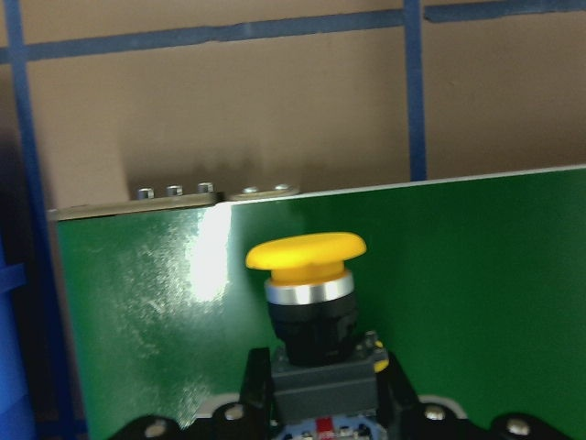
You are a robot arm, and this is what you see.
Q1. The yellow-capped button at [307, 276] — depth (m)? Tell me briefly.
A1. Its depth is about 0.134 metres.

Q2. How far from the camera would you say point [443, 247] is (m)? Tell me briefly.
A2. The depth is 0.197 metres.

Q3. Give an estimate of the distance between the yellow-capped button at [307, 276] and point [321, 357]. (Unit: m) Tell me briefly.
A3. About 0.025 metres.

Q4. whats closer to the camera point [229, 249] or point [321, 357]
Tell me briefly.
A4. The nearer one is point [321, 357].

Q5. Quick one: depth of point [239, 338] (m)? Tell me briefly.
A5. 0.203 metres, roughly.

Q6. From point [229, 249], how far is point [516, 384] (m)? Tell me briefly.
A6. Roughly 0.152 metres.

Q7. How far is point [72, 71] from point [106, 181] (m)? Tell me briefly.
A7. 0.069 metres

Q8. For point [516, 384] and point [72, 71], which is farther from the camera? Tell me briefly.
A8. I think point [72, 71].

